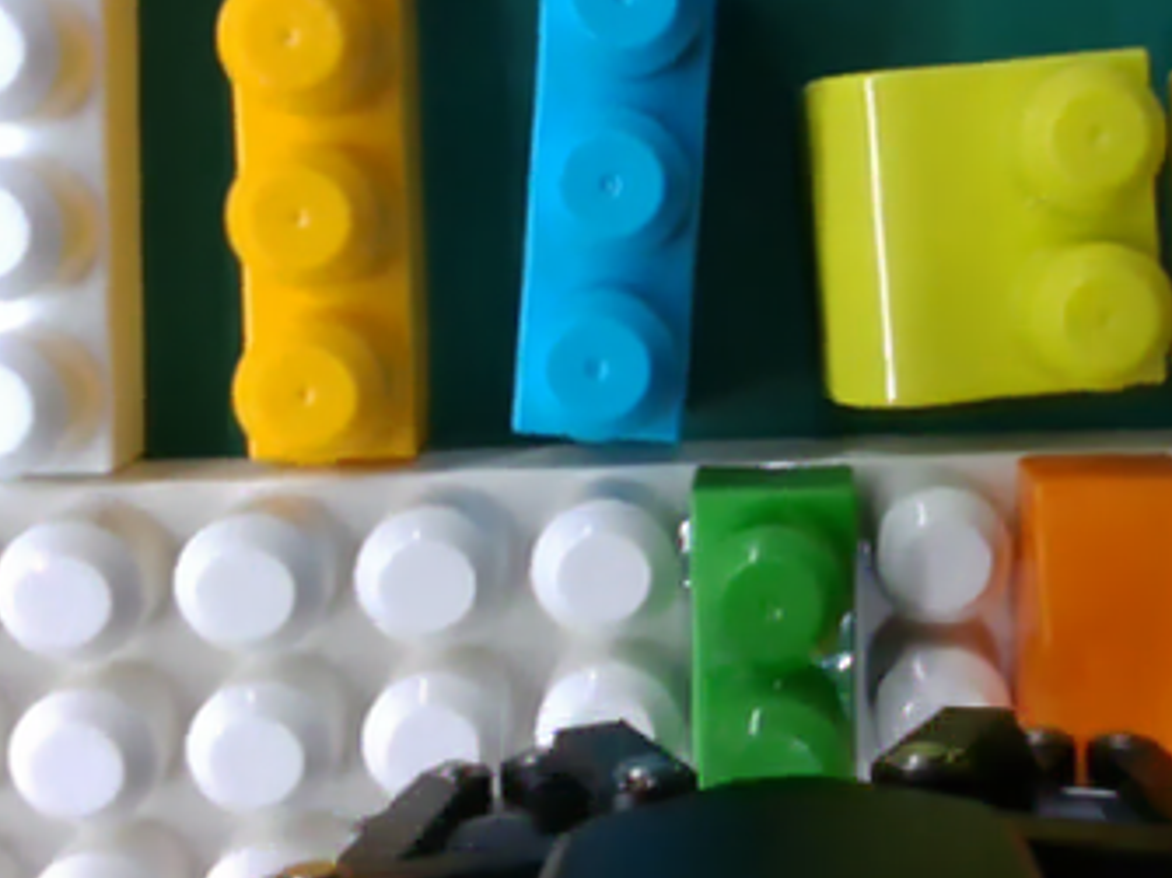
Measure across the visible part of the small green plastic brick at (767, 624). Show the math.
Physical size ≈ 2.7 cm
Opposite edges: (694, 624), (841, 624)
Size in the image = 841 − 694 = 147 px
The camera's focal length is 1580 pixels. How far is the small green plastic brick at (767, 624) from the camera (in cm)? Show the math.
Distance from the camera = focal length × physical size ÷ size in the image = 1580 × 2.7 ÷ 147 = 29.0 cm
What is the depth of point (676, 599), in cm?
30.5
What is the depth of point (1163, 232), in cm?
33.9
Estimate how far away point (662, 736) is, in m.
0.303
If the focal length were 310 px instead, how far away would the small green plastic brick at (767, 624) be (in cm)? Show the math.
Distance from the camera = focal length × physical size ÷ size in the image = 310 × 2.7 ÷ 147 = 5.7 cm
